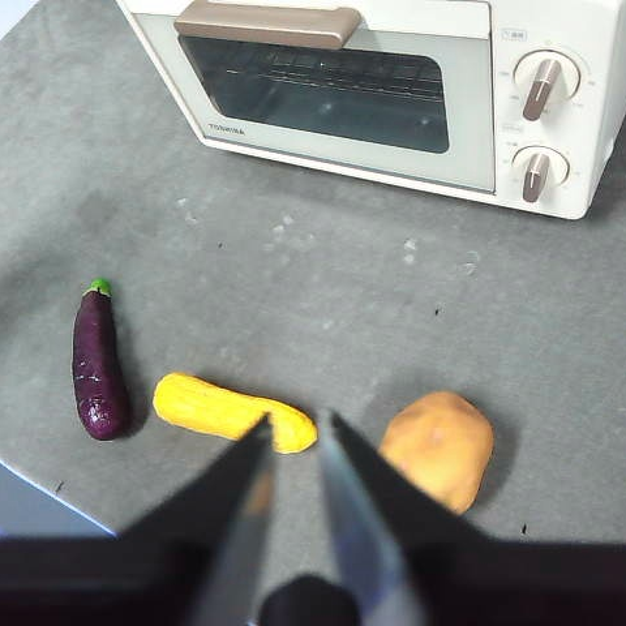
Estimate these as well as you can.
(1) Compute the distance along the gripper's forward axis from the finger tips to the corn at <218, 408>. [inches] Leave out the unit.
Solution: 10.3
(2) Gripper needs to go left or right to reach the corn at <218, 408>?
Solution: left
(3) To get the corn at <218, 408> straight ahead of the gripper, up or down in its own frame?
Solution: down
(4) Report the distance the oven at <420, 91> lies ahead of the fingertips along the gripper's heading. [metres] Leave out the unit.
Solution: 0.313
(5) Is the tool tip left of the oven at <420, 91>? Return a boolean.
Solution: True
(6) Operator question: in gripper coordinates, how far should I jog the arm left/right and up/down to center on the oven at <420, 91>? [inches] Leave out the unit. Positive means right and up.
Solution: (3.3, 2.6)
